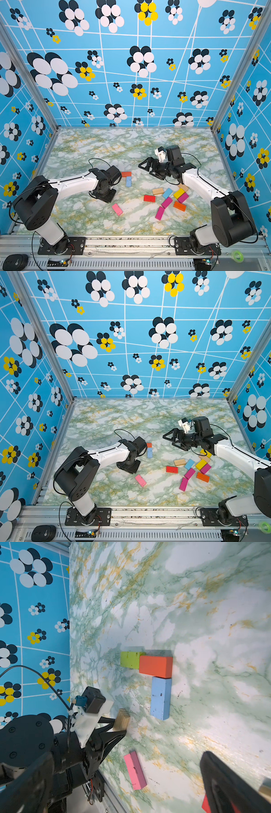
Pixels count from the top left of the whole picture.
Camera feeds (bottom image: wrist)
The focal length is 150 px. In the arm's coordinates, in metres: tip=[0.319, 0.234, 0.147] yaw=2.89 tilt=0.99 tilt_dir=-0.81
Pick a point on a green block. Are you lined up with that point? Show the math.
Green block: at (130, 659)
Spot straight below the gripper: (215, 721)
Gap right in the picture ≈ -0.135 m
Gap up in the picture ≈ 0.075 m
Picture right, in the arm's axes = (cos(yaw), sin(yaw)) = (cos(2.89), sin(2.89)) = (-0.969, 0.249)
Picture up, in the arm's axes = (-sin(yaw), cos(yaw)) = (-0.249, -0.969)
Move = gap right * picture right + gap up * picture up = -0.135 * (-0.969, 0.249) + 0.075 * (-0.249, -0.969) = (0.112, -0.106) m
Target = tip + move = (0.319, 0.234) + (0.112, -0.106) = (0.431, 0.128) m
Distance to move = sqrt(0.112^2 + (-0.106)^2) = 0.154 m
Lined up (within 0.02 m)? 0.154 >= 0.02, so no
